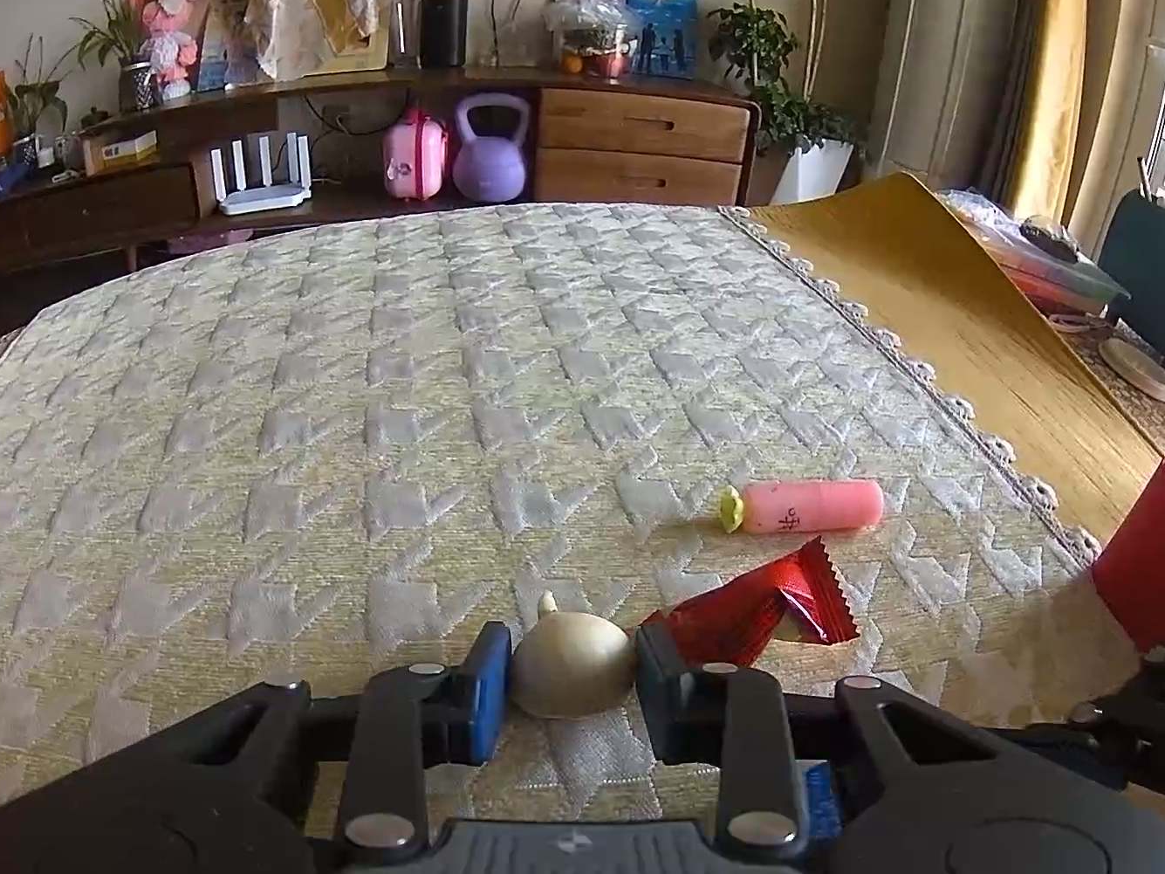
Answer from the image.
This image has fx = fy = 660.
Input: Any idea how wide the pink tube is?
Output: About 0.7 inches
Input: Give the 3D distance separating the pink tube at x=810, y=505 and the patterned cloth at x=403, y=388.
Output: About 6.7 inches
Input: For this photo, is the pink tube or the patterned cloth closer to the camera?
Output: The pink tube
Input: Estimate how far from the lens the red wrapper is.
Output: About 6.5 inches
